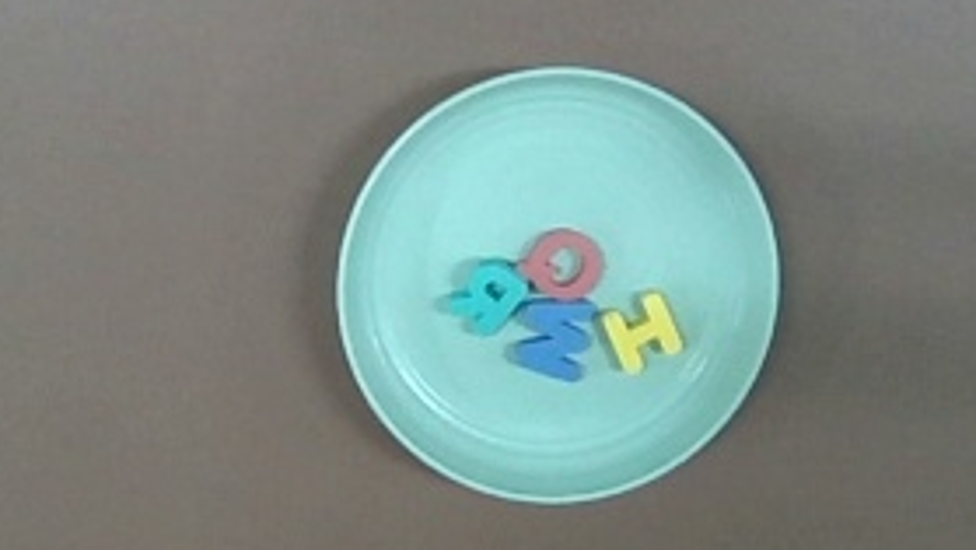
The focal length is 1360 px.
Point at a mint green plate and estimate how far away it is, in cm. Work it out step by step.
Location: (522, 155)
Opposite edges: (402, 441), (711, 131)
Size in the image = sqrt((711 - 402)^2 + (441 - 131)^2) = 438 px
Physical size ≈ 19.8 cm
Distance = focal length * physical size / size in the image = 1360 * 19.8 / 438 = 61.5 cm
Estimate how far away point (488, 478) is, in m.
0.62
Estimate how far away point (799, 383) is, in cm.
64.4
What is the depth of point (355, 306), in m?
0.61
